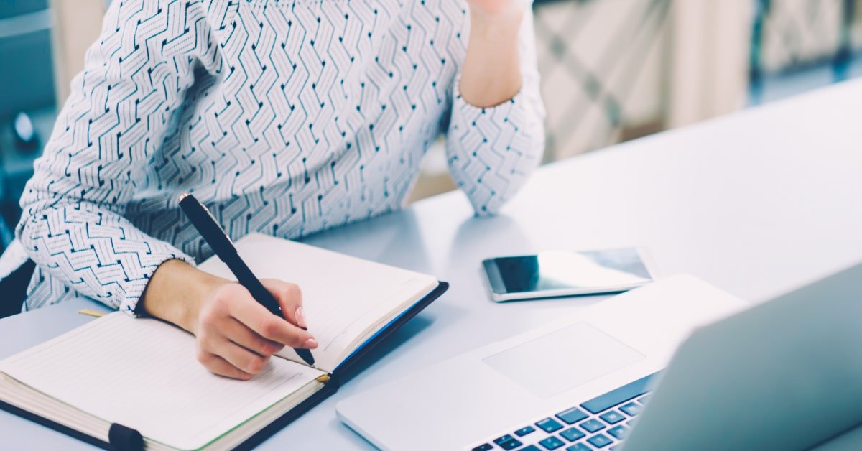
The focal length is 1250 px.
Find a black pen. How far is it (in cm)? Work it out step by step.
Location: (233, 258)
Endpoints: (182, 194), (314, 364)
Apparent span = √((314 - 182)² + (364 - 194)²) = 215 px
Physical span ≈ 13.5 cm
Distance = focal length × physical span / apparent span = 1250 × 13.5 / 215 = 78.5 cm
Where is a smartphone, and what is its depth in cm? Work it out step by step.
Location: (566, 273)
Endpoints: (487, 279), (651, 265)
Apparent span = √((651 - 487)² + (279 - 265)²) = 165 px
Physical span ≈ 11.8 cm
Distance = focal length × physical span / apparent span = 1250 × 11.8 / 165 = 89.4 cm
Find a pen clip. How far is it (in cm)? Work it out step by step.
Location: (207, 213)
Endpoints: (184, 192), (234, 243)
Apparent span = √((234 - 184)² + (243 - 192)²) = 71 px
Physical span ≈ 4.5 cm
Distance = focal length × physical span / apparent span = 1250 × 4.5 / 71 = 79.2 cm
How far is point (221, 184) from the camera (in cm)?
96.8
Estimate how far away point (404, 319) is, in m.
0.818
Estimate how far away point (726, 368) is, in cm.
59.6
